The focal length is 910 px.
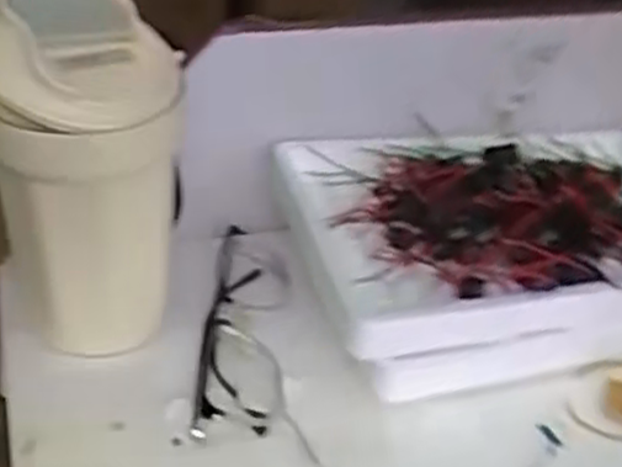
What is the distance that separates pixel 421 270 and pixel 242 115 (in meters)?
0.16

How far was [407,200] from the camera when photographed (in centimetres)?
48.2

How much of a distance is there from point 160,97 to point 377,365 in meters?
0.15

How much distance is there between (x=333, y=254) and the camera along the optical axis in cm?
45.2

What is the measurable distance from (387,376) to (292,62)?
0.596ft

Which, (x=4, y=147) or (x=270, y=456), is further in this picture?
(x=270, y=456)

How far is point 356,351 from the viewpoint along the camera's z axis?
1.339 feet

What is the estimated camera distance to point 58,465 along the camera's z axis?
406 millimetres

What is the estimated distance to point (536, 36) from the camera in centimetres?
53.9

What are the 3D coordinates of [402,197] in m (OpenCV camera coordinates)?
(0.049, -0.019, 0.484)

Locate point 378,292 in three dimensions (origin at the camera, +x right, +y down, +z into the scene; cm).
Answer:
(3.3, 2.9, 44.1)

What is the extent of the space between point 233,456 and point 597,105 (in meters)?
0.37

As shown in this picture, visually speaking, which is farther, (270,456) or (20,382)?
(20,382)

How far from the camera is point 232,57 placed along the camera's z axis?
1.565 feet

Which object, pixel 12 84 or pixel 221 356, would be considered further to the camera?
pixel 221 356

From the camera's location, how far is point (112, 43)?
1.288 ft

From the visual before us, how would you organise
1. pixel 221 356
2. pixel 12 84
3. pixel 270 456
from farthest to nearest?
pixel 221 356 → pixel 270 456 → pixel 12 84

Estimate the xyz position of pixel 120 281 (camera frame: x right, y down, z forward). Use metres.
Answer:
(-0.104, 0.026, 0.503)

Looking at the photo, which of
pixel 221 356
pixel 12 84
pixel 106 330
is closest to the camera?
pixel 12 84

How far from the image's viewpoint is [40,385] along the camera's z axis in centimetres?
46.2

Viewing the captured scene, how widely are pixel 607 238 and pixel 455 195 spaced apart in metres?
0.08

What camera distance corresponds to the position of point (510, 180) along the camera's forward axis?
1.575 ft

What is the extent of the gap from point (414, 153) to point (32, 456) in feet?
0.84
